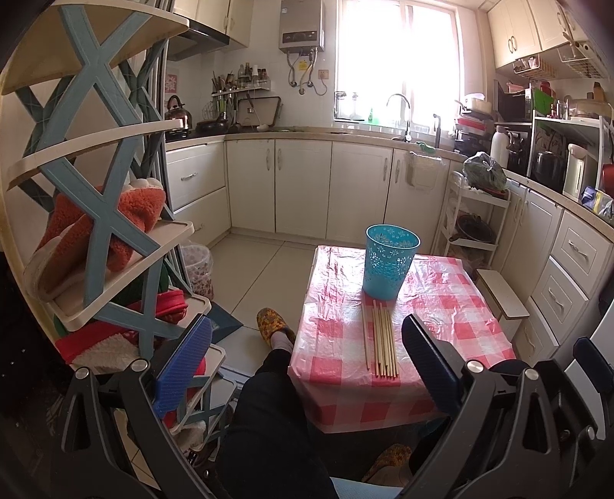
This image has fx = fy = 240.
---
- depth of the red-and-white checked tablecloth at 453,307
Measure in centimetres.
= 53.2
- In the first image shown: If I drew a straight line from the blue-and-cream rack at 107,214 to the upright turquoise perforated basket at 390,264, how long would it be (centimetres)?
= 52.2
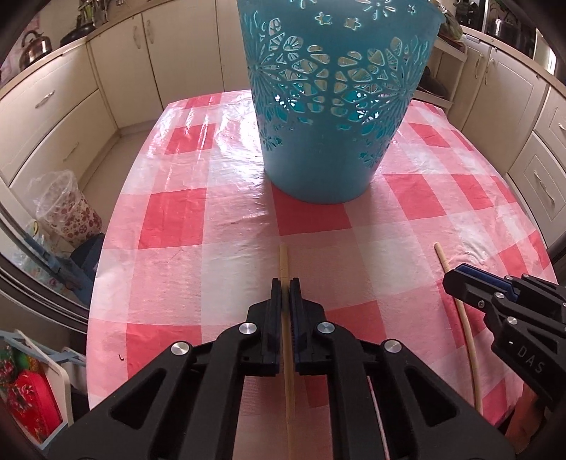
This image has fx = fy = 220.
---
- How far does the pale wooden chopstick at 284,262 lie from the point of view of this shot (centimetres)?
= 14.1
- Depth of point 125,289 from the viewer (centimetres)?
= 12.1
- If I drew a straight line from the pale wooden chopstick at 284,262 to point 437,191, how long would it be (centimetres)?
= 18.0
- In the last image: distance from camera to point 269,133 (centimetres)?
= 13.6
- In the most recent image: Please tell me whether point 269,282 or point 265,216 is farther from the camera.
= point 265,216
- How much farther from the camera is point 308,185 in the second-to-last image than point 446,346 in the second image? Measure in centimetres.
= 139.1
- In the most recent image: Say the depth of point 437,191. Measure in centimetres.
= 18.6
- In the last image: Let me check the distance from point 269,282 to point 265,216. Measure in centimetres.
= 5.2
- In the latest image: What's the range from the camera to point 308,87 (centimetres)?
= 9.1
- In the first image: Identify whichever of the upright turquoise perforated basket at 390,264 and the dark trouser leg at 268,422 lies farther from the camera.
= upright turquoise perforated basket
